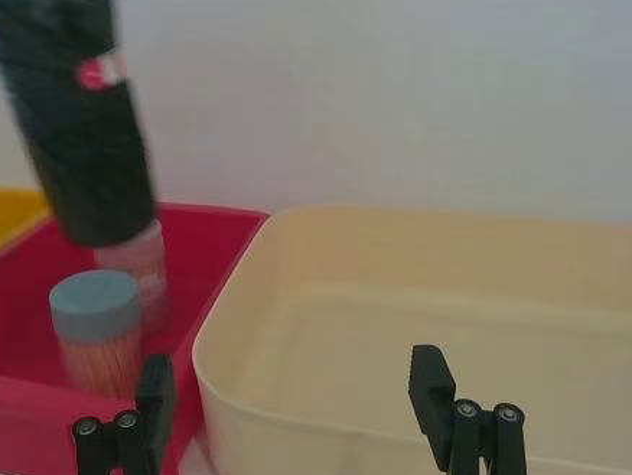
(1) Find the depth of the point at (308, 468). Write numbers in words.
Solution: twenty-four centimetres
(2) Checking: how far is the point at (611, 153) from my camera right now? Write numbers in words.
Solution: forty-seven centimetres
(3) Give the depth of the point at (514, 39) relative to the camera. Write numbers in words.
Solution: forty-four centimetres
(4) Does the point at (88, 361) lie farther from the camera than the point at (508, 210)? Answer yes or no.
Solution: no
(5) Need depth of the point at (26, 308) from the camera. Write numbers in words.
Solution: forty-one centimetres
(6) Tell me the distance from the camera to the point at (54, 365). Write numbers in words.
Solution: thirty-seven centimetres
